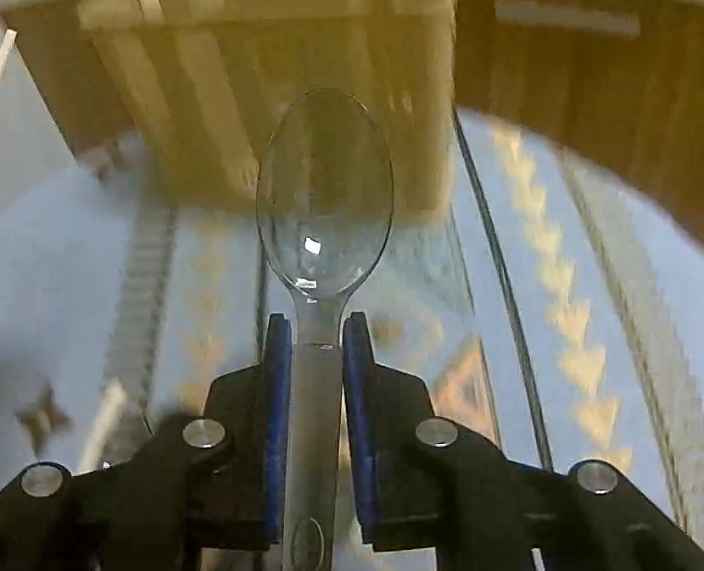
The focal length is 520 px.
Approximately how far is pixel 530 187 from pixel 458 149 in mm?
56

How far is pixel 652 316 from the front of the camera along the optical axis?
0.250 m

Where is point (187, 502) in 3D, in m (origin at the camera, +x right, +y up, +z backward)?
(-0.023, -0.033, -0.069)

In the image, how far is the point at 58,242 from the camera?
1.073 ft

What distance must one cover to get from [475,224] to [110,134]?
1.971ft

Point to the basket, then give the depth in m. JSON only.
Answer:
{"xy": [321, 56], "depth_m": 0.210}

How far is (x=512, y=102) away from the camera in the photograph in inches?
19.92

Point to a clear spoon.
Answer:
(323, 200)

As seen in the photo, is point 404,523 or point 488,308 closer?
point 404,523

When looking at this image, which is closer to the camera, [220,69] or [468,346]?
[220,69]

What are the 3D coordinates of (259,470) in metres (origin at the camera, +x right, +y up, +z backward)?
(-0.014, -0.029, -0.077)

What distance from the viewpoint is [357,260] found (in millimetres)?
127

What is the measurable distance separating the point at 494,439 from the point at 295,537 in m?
0.156

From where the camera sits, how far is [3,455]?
24.1cm

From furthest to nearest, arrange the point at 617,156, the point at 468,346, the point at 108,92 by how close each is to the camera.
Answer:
the point at 108,92
the point at 617,156
the point at 468,346

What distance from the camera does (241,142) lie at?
26.8 cm

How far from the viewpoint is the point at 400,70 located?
0.692 ft

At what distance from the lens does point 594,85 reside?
463mm

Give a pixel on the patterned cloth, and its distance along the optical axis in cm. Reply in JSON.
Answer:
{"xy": [703, 378], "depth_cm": 22.6}

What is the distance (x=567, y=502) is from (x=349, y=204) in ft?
0.284
